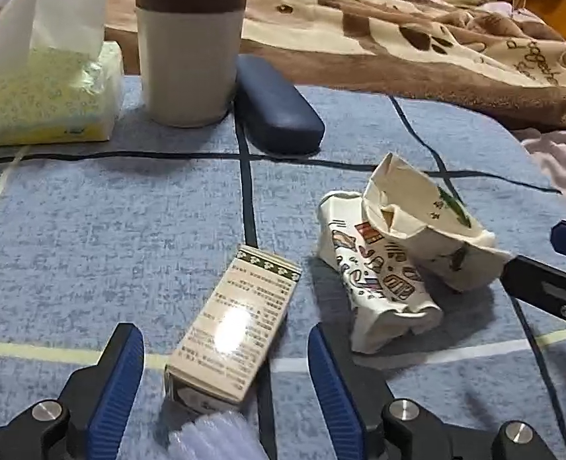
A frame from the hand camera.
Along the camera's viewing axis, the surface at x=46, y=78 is 9.1 inches out.
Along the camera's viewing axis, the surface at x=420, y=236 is 7.2 inches out.
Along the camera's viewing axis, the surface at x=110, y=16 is 24.5 inches out.
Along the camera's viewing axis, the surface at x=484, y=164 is 13.3 inches out.
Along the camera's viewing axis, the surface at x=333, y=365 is 3.9 inches out.
